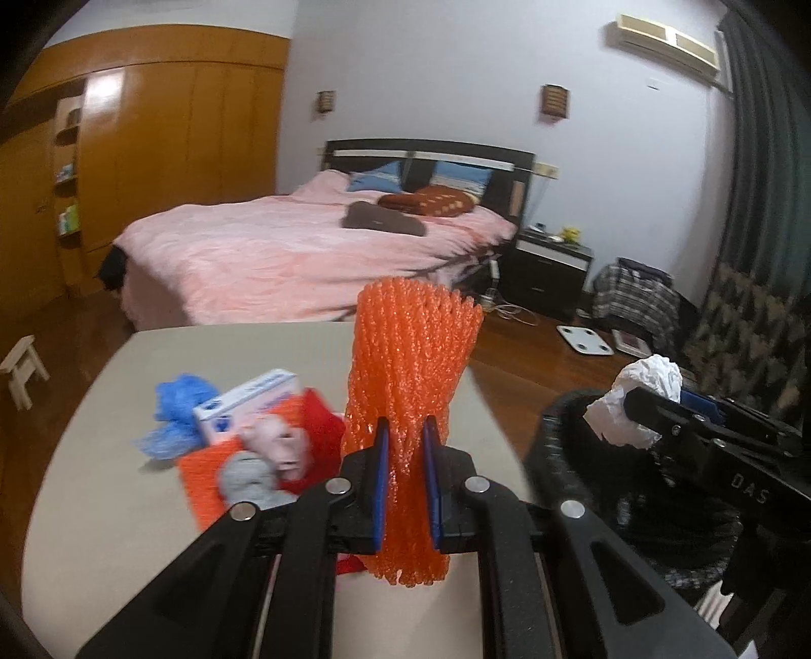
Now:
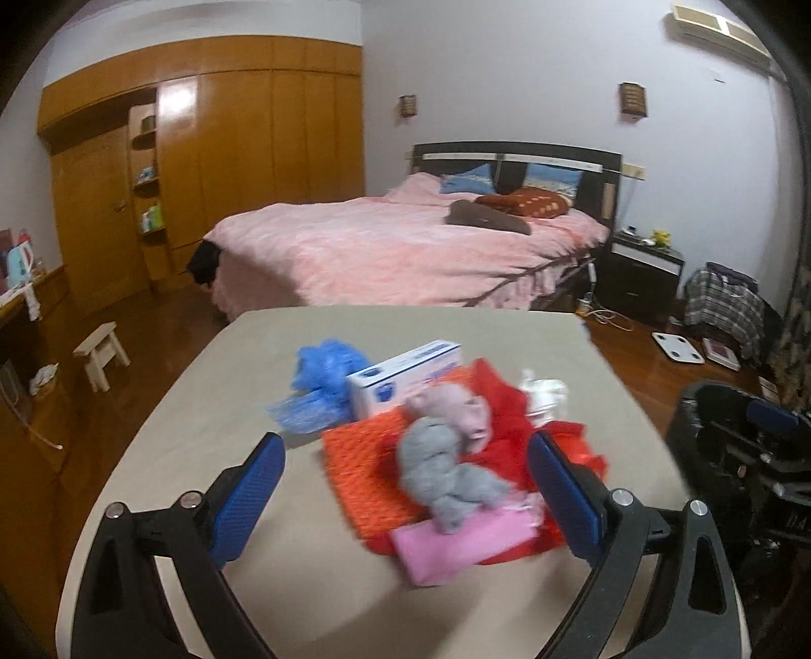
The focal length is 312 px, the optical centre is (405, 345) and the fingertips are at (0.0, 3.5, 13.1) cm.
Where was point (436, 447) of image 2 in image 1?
[245, 479]
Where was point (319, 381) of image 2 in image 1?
[172, 415]
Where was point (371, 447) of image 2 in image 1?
[213, 472]
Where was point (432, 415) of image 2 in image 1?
[249, 449]
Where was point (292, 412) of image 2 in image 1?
[154, 442]
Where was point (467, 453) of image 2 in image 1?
[283, 481]
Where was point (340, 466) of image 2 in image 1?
[193, 488]
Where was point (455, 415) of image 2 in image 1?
[269, 449]
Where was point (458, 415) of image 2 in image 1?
[271, 448]
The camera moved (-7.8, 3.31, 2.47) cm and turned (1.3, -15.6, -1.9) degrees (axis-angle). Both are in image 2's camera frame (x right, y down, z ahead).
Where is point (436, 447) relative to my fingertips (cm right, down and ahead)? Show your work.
In image 1: (245, 479)
Lens distortion: too large to triangulate
Depth by eye ~ 17.2 cm
Right of the camera ~ 1.7 cm
Down from the camera ~ 5.9 cm
Offset = (right, down, depth) - fingertips = (1.7, 5.9, 17.2) - (0.0, 3.5, 13.1) = (1.7, 2.4, 4.1) cm
Would the fingertips close on that exact spot? no
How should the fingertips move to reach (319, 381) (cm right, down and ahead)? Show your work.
In image 1: (172, 415)
Lens distortion: too large to triangulate
Depth by eye ~ 24.7 cm
Right of the camera ~ -7.0 cm
Down from the camera ~ 3.0 cm
Offset = (right, down, depth) - fingertips = (-7.0, 3.0, 24.7) - (0.0, 3.5, 13.1) = (-7.0, -0.5, 11.6) cm
Would the fingertips close on that exact spot? no
